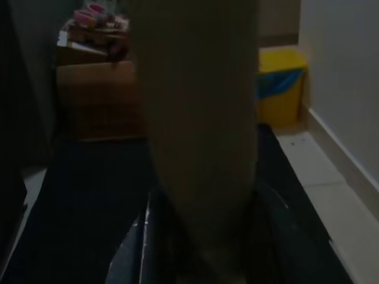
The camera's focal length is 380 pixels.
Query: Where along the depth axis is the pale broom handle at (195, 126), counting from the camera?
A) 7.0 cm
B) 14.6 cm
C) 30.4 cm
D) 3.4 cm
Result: A) 7.0 cm
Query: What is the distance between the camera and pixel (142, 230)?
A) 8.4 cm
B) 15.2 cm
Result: A) 8.4 cm
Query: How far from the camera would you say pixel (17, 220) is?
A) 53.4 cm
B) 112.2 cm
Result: B) 112.2 cm
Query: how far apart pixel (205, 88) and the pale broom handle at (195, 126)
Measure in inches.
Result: 0.3 in.
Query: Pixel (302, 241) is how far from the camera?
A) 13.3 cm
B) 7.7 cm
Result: B) 7.7 cm
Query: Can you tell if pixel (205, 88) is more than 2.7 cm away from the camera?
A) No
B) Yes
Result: B) Yes
